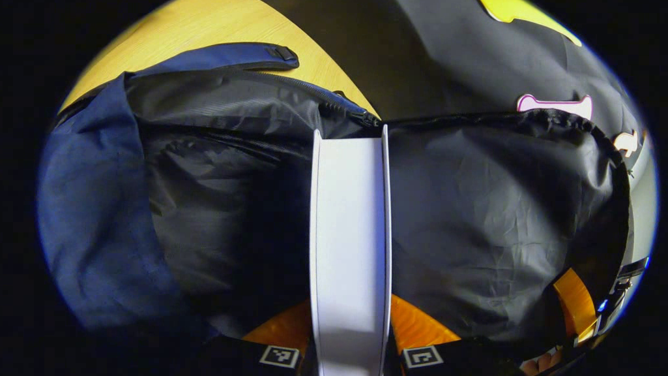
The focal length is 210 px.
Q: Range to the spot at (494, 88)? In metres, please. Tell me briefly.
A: Roughly 0.272 meters from the viewpoint.
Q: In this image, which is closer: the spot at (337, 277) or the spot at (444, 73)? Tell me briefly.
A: Closer: the spot at (337, 277)
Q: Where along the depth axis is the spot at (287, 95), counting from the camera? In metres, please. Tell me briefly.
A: 0.120 meters from the camera.
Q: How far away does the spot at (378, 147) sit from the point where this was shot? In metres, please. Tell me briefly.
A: That's 0.108 meters.
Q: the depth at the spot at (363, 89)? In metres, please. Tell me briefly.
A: About 0.426 meters.
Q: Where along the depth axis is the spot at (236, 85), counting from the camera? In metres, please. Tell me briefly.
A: The depth is 0.101 meters.
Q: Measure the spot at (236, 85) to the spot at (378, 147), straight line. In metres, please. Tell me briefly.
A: The distance is about 0.097 meters.
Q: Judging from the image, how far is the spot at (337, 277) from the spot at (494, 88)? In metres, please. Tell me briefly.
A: 0.458 meters
